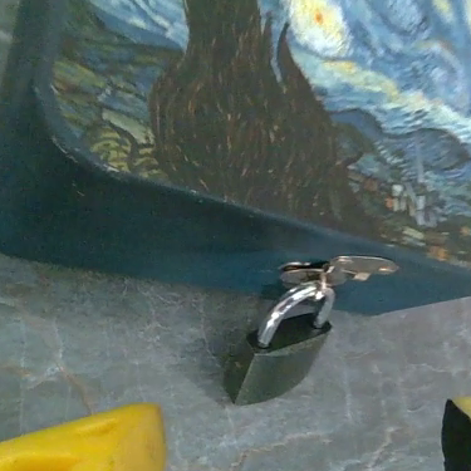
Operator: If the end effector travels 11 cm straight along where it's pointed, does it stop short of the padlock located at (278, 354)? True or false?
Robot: False.
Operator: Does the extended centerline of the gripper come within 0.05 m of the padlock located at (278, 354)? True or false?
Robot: True.
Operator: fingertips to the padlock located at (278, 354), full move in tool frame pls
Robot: 0.7 cm to the left, 2.5 cm down and 5.2 cm forward.
